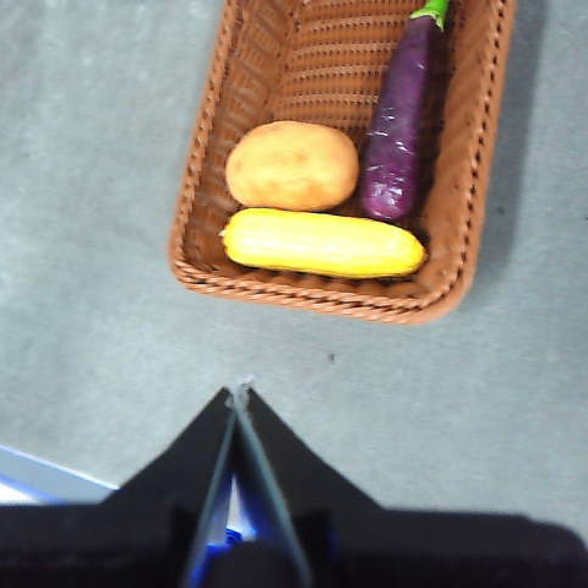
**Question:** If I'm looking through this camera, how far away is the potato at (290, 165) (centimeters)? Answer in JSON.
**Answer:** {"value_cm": 34.8}

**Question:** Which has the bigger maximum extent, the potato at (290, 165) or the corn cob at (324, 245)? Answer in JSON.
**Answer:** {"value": "corn cob"}

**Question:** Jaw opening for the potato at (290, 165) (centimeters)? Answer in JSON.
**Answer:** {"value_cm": 5.6}

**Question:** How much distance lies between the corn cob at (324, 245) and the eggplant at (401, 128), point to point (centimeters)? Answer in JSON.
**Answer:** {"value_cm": 8.8}

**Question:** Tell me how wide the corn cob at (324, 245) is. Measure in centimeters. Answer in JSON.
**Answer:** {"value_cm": 3.9}

